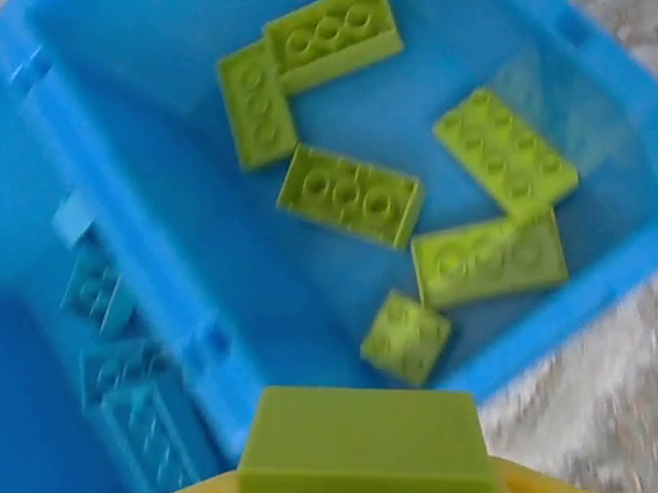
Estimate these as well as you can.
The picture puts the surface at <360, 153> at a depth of 30.0 cm.
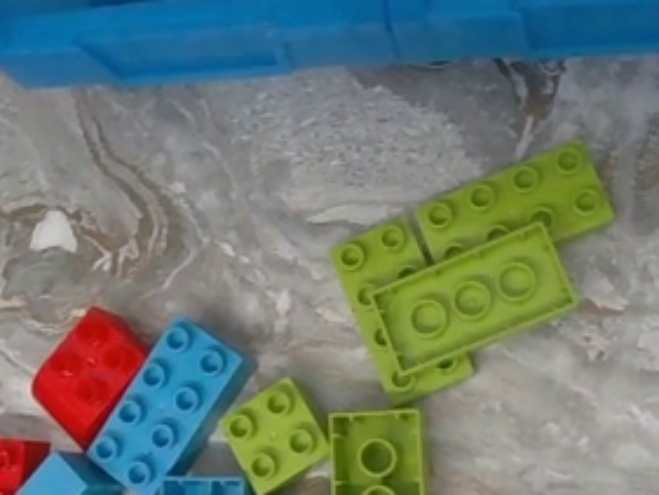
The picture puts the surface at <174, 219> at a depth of 37.0 cm.
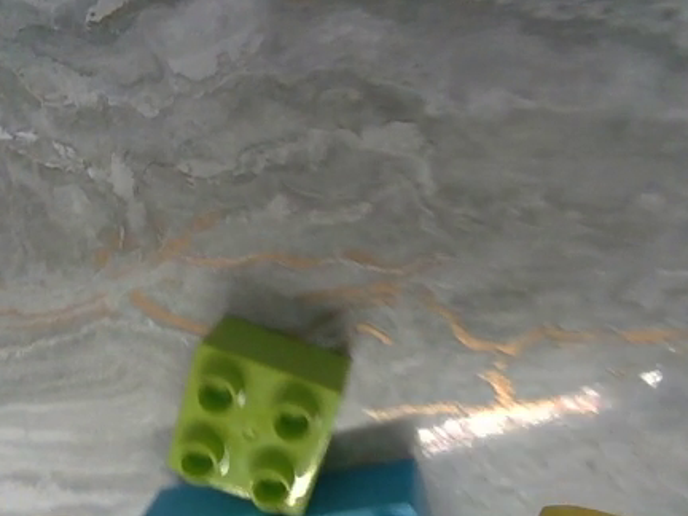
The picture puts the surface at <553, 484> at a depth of 14.2 cm.
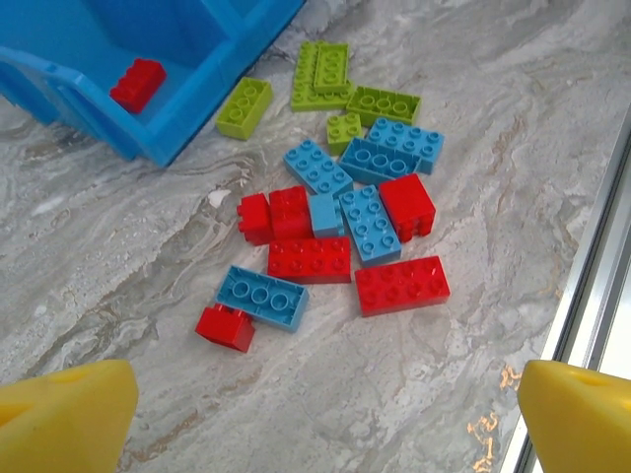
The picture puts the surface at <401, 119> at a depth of 34.7 cm.
